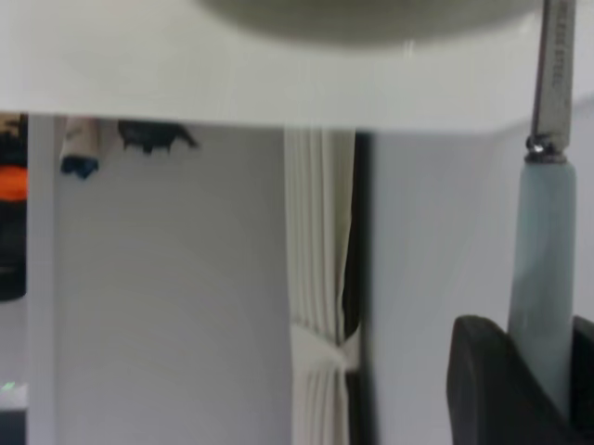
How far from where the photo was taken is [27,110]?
59.0 centimetres

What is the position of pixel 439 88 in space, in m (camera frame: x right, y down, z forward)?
(0.117, -0.122, 0.492)

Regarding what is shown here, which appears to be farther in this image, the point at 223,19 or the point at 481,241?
the point at 481,241

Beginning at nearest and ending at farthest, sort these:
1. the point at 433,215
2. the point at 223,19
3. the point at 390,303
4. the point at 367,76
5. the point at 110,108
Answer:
the point at 223,19, the point at 367,76, the point at 110,108, the point at 433,215, the point at 390,303

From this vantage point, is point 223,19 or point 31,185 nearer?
point 223,19

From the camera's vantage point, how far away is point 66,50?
40.7 centimetres

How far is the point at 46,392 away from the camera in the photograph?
1.471 meters

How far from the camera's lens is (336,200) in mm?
1246

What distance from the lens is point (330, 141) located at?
124.4 cm

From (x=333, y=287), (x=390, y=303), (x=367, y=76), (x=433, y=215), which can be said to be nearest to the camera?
(x=367, y=76)

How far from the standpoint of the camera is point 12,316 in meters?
4.198

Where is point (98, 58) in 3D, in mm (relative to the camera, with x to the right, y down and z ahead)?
(-150, -126, 423)

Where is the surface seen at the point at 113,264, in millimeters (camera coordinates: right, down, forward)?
(-504, 94, 1521)

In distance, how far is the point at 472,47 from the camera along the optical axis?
398 mm

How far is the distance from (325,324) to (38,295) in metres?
0.772

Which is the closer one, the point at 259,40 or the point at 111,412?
the point at 259,40

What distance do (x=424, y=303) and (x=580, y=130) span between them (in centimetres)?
44.3

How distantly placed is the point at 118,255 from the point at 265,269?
395 mm

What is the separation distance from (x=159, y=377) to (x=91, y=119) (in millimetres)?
701

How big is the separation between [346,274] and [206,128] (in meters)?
0.612

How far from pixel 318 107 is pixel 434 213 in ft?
1.397

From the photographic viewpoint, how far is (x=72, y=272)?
4.933ft

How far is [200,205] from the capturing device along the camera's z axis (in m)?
1.562
